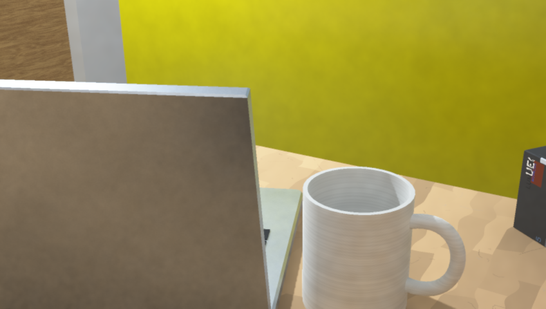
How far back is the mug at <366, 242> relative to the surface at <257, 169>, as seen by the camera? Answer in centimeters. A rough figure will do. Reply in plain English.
The mug at <366, 242> sits 7 cm further back.

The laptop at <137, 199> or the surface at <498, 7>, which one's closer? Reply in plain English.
Going with the laptop at <137, 199>.

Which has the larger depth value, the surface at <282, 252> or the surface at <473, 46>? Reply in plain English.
The surface at <473, 46> is deeper.

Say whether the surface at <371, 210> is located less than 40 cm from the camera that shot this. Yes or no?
no

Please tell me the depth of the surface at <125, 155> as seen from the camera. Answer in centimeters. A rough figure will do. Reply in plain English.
I'd estimate 35 cm.

